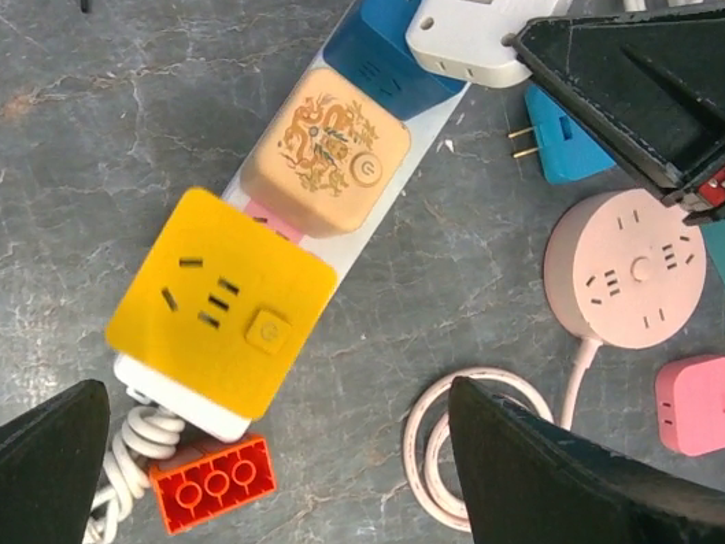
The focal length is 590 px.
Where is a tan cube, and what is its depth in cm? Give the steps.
Pixel: (328, 152)
Opposite edges: (273, 121), (380, 194)
Size in pixels = sqrt((380 - 273)^2 + (194 - 121)^2) = 130 px
True size: about 5.6 cm
Depth = focal length * true size / size in pixels = 590 * 5.6 / 130 = 25.4 cm
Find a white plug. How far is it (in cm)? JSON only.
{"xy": [465, 22], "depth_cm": 23.8}
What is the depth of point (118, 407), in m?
0.323
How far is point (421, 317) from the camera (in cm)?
36.9
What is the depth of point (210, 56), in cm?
32.6
